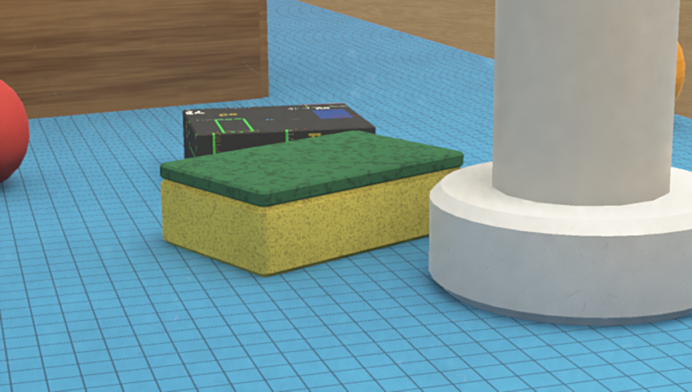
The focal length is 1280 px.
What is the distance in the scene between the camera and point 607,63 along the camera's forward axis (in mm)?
411

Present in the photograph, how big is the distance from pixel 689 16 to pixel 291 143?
350.2cm

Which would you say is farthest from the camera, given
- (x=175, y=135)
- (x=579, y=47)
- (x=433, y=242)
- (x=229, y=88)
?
(x=229, y=88)

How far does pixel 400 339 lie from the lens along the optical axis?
0.401m

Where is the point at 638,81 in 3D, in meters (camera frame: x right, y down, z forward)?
(0.095, -0.037, 0.415)

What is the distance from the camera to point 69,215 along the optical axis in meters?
0.558

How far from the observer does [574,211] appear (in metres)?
0.415

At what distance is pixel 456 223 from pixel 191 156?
22.3 cm

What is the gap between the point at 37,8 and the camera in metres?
0.782

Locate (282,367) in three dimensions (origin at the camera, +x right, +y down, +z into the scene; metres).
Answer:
(-0.019, 0.051, 0.378)

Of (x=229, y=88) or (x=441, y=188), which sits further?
(x=229, y=88)

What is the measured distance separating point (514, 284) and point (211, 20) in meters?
0.469

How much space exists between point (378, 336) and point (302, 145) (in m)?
0.151

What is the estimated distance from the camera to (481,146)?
27.51 inches

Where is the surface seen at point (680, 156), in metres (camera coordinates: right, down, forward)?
(0.175, -0.021, 0.669)

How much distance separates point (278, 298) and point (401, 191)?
0.271 ft

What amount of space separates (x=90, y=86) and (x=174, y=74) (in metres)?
0.056

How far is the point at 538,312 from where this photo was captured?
0.412 m

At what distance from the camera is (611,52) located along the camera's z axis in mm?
410

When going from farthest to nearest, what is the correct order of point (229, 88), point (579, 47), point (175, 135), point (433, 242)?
point (229, 88) > point (175, 135) > point (433, 242) > point (579, 47)

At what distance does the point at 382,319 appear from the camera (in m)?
0.420

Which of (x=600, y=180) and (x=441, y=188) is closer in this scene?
(x=600, y=180)

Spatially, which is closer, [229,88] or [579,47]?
[579,47]
